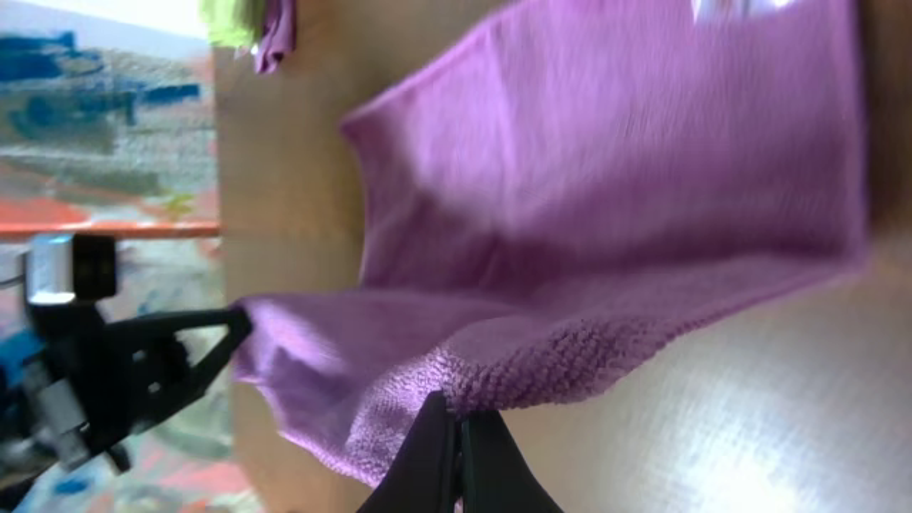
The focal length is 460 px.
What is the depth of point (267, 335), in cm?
27.3
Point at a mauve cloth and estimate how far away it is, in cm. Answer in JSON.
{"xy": [613, 161], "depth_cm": 19.8}
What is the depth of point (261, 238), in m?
0.65
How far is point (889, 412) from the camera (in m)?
0.13
